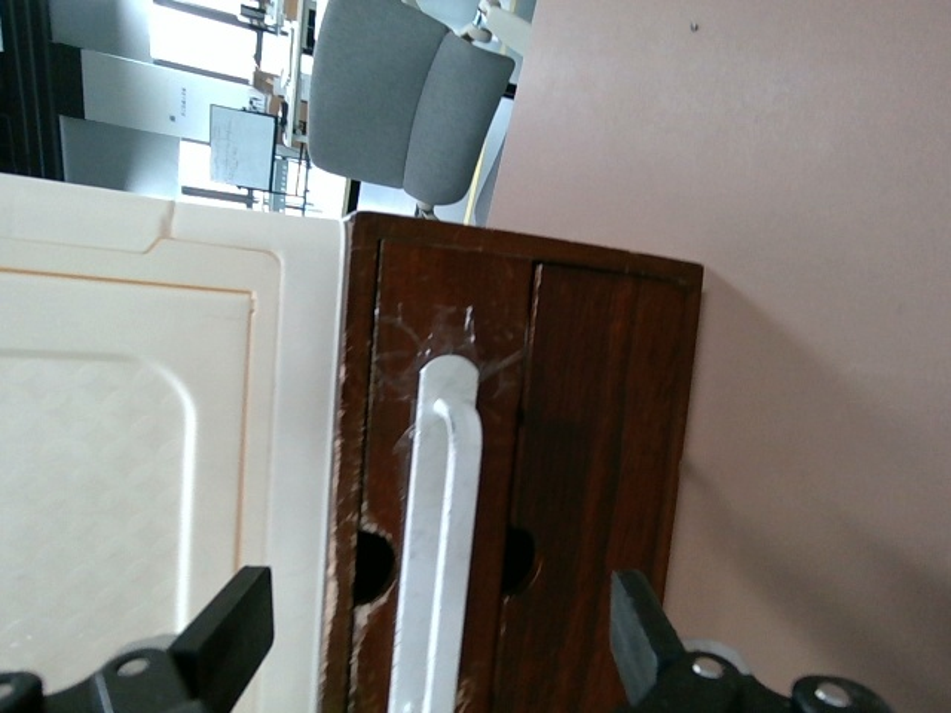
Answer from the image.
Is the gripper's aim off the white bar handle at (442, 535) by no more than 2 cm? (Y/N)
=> N
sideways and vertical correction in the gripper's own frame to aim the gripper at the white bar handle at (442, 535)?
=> left by 0.5 cm and down by 4.4 cm
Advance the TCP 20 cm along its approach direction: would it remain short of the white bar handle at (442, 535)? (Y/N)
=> N
